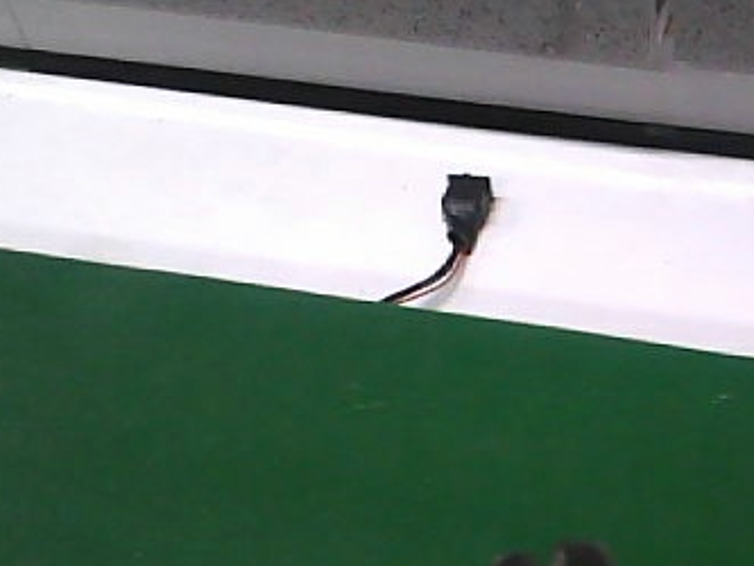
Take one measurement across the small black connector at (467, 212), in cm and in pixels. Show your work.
Actual size ≈ 3.6 cm
Endpoints: (467, 175), (467, 252)
Size in pixels = 252 − 175 = 77 px
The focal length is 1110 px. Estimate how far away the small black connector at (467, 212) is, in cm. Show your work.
Distance = focal length × actual size ÷ size in pixels = 1110 × 3.6 ÷ 77 = 51.9 cm
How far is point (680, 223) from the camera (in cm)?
50.6
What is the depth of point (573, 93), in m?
0.536
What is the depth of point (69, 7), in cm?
58.5
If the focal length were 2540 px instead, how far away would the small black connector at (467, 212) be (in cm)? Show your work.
Distance = focal length × actual size ÷ size in pixels = 2540 × 3.6 ÷ 77 = 118.8 cm
